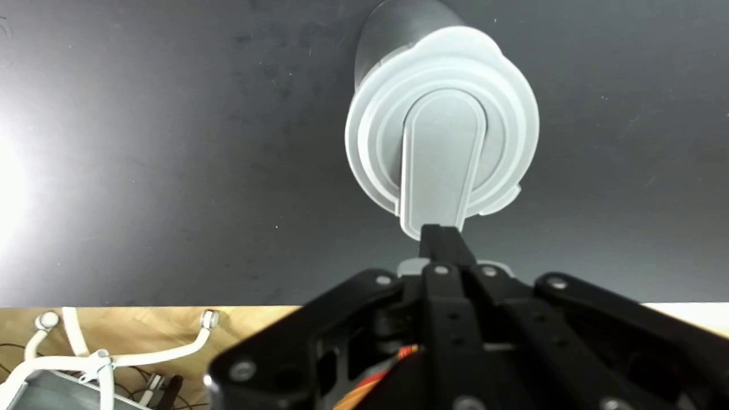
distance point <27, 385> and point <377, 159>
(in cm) 143 cm.
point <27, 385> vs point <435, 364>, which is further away Point <27, 385>.
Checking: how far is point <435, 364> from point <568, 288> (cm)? 6 cm.
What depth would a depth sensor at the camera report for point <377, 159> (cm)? 20 cm.
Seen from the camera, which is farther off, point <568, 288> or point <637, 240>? Point <637, 240>.
